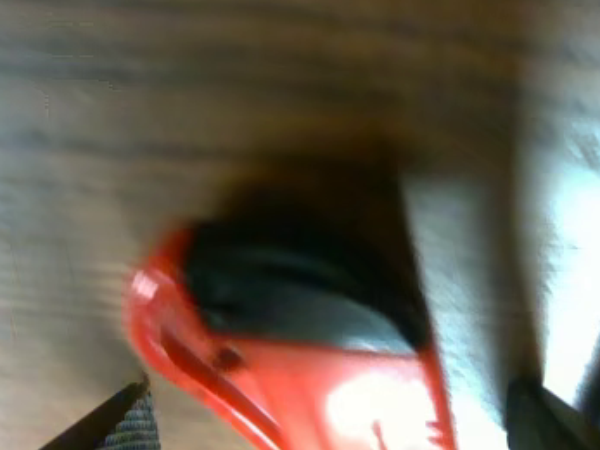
How far from the camera would you say point [400, 385] is (centimetres)? Just the number.

8.0

please estimate depth for point [488, 101]
I need it in centimetres. Just the number.

6.6

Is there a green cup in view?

No, there is no green cup in view.

Point [453, 109] is how far from the camera (centimetres)? Just the number.

6.7

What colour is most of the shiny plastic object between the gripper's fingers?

It is mostly red.

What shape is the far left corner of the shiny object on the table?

That corner is rounded.

Tell me the distance from the viewpoint to the spot at [360, 390]. I need it in centimetres. Just the number.

7.9

